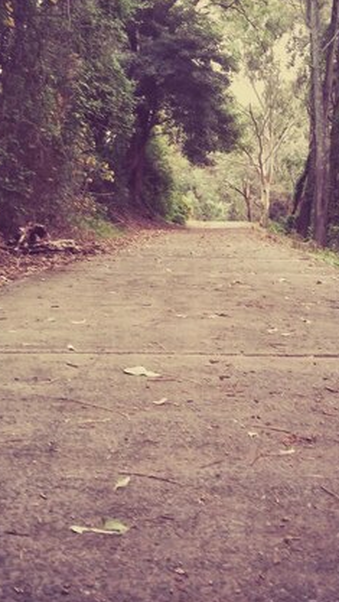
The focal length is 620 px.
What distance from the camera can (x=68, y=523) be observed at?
1912mm

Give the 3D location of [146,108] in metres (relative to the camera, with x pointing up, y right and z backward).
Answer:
(7.23, -0.87, -22.86)

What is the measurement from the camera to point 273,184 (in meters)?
43.6

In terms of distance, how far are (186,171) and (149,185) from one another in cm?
2287

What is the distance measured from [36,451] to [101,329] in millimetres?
2086

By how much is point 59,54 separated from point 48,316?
21.2 feet

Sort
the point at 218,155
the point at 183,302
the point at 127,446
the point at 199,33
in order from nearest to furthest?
the point at 127,446
the point at 183,302
the point at 199,33
the point at 218,155

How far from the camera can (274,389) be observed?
10.6ft

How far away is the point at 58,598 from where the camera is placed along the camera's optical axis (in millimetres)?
1575

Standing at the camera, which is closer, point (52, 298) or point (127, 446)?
point (127, 446)

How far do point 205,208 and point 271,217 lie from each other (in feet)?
36.7

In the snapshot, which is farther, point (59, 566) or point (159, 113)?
point (159, 113)

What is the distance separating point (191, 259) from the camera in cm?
1007

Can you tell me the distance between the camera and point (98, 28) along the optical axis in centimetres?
1153

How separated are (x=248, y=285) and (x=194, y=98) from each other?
55.9 ft

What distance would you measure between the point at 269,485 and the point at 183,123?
74.5 ft

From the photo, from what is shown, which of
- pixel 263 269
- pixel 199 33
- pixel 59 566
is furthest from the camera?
pixel 199 33

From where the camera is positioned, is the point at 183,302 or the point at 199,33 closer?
the point at 183,302

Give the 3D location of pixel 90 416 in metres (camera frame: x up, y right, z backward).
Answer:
(-0.50, -0.35, -2.76)

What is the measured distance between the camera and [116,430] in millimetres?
2606

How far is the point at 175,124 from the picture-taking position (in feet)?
79.1

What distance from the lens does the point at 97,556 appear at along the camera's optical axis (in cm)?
175

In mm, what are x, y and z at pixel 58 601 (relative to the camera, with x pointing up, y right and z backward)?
(-726, -270, -1566)
